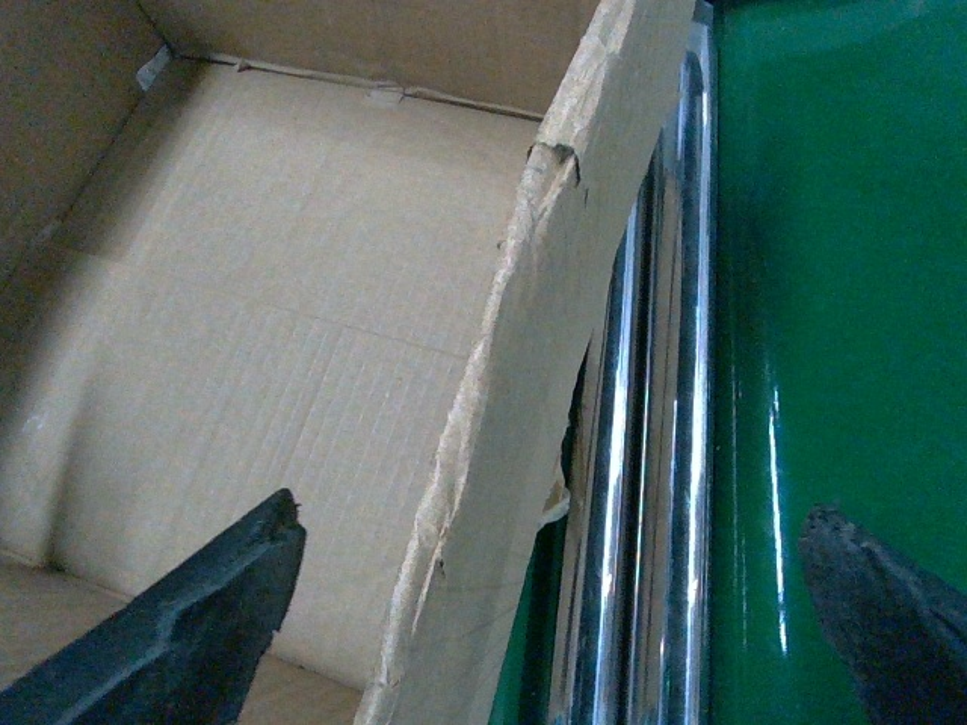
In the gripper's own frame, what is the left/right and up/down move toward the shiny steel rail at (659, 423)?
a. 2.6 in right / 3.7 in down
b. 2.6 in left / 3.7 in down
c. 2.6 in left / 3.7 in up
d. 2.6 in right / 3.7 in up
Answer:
a.
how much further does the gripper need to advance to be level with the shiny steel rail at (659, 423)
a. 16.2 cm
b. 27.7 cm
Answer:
a.
